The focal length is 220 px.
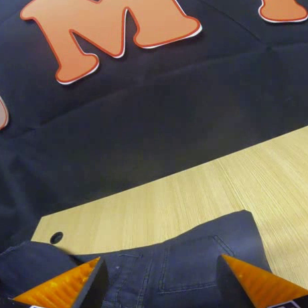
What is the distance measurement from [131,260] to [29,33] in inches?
24.68

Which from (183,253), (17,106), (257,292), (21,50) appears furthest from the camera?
(17,106)

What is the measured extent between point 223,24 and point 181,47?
11.8 centimetres

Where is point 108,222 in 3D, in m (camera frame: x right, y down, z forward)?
(-0.125, 0.212, 0.550)

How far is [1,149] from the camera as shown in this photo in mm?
606

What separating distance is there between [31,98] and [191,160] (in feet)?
1.60

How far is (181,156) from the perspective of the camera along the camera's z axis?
59.7 cm

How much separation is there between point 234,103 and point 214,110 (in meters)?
0.06

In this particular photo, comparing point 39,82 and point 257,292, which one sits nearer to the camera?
point 257,292

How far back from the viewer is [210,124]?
0.54 metres

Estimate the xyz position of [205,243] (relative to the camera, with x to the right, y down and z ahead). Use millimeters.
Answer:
(86, 165, 316)

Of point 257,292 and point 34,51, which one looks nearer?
point 257,292

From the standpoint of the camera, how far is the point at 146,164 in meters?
0.61

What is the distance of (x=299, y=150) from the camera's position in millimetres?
479

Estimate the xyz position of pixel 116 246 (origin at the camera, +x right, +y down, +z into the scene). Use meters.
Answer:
(-0.088, 0.246, 0.455)

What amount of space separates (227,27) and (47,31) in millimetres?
410

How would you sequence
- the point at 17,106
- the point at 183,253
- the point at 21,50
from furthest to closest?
1. the point at 17,106
2. the point at 21,50
3. the point at 183,253

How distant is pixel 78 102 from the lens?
505 mm

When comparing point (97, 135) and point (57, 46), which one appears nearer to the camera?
point (57, 46)

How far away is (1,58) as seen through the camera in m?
0.41

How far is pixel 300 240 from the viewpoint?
28.4cm

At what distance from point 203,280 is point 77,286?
236 mm

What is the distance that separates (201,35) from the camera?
1.314 feet
